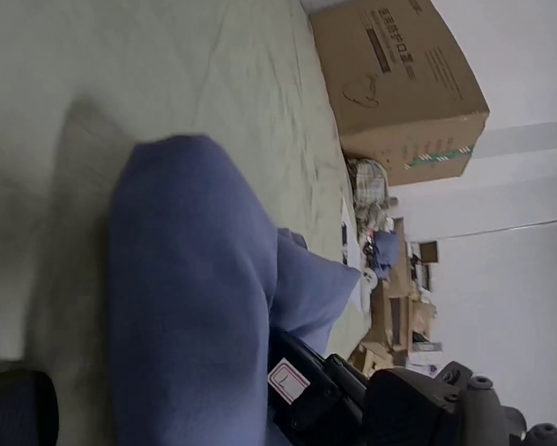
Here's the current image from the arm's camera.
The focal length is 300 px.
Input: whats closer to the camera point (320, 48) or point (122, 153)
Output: point (122, 153)
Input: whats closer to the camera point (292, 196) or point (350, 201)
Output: point (292, 196)
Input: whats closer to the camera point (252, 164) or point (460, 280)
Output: point (252, 164)
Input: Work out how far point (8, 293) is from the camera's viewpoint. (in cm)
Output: 5.4
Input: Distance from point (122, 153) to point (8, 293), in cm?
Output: 6.3
